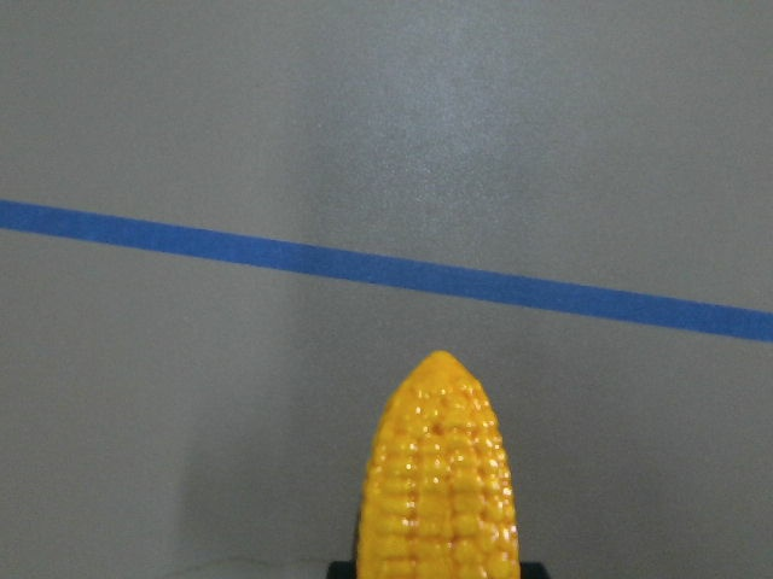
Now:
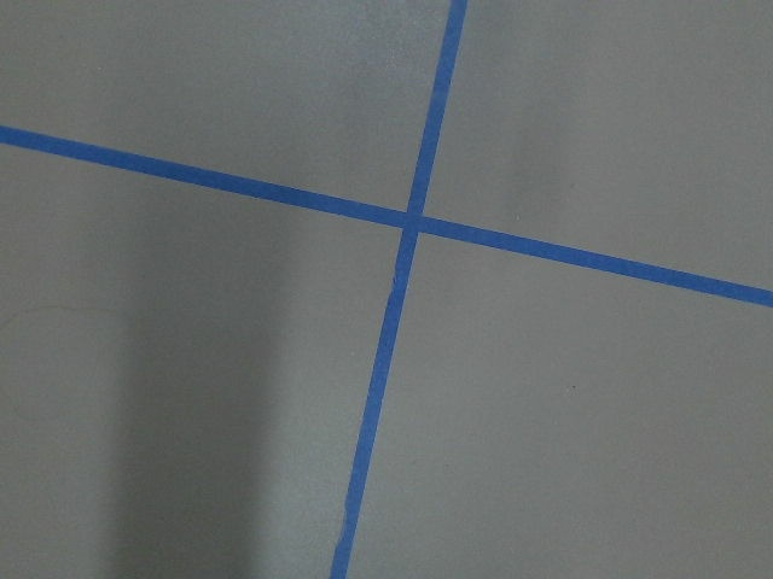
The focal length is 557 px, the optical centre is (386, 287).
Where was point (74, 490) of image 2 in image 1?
out of view
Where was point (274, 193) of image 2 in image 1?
[639, 308]
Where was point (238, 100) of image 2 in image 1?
[553, 158]
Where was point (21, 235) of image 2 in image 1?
[175, 415]
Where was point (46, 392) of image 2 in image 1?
out of view
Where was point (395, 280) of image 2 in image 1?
out of view
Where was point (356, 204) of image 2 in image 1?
out of view
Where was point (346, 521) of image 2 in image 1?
out of view
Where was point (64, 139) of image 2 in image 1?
[261, 237]
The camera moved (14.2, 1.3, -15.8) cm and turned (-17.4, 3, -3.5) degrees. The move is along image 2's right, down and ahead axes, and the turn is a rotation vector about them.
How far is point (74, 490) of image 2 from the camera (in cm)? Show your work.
In image 1: out of view, so can't triangulate
Depth ≈ 33.7 cm
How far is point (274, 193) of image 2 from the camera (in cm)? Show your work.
In image 1: (639, 308)
Lens distortion: small
Without the rotation = (639, 308) rotated by (17.4, -3, 3.5) degrees = (615, 152)
Shift in x = 615 - 274 = 341 px
Pixels from centre = 615 - 386 = 229 px
Depth = (focal length × move right - pixels from centre × move ahead) / shift = (557 × 14.2 - 229 × (-15.8)) / 341 = (7909.4 - (-3618.2)) / 341 = 11527.6 / 341 = 33.8 cm
